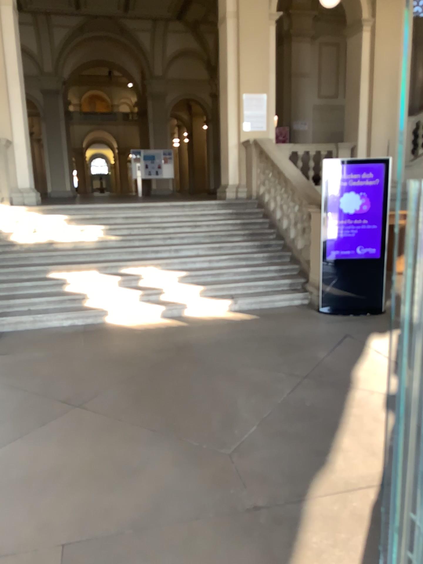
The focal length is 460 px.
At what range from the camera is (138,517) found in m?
2.18

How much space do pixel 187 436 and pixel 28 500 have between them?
957 mm

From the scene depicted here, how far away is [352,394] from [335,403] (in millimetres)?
206

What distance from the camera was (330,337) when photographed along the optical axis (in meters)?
4.63

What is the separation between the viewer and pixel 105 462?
8.58ft

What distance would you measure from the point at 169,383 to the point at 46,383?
39.2 inches

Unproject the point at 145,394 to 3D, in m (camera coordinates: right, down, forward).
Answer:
(-0.49, 0.89, 3.46)

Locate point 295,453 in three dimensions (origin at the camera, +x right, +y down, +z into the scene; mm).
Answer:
(489, 1028, 2662)

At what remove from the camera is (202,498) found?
2.30 meters

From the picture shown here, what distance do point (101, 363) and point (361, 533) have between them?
104 inches

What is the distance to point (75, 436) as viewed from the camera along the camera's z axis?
2.89m

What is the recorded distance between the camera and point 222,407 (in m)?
3.23

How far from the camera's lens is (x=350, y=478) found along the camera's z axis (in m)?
2.44

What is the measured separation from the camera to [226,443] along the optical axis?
9.13ft

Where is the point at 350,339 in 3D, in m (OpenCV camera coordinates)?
(1.38, 0.63, 4.55)

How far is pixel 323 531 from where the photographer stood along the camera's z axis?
2.06 metres
